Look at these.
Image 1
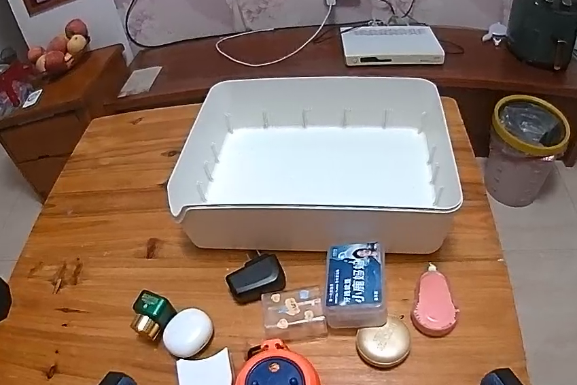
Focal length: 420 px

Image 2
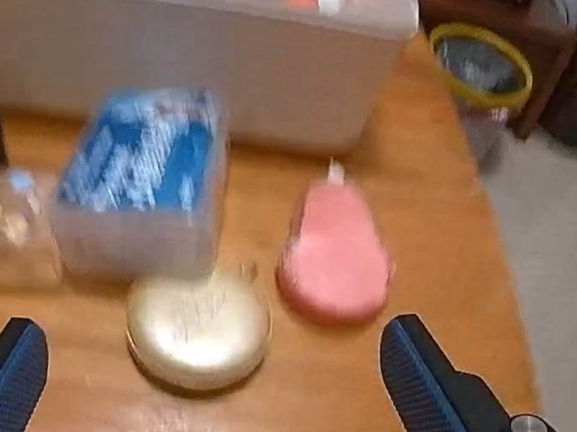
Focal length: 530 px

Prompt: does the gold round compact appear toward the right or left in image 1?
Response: right

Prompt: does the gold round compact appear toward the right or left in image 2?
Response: left

